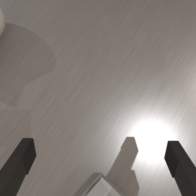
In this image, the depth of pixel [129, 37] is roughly 0.21 m.
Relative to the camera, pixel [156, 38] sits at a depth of 0.21 m.
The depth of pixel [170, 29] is 0.21 m.
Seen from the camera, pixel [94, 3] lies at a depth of 0.22 m.
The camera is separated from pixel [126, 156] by 0.18 m.
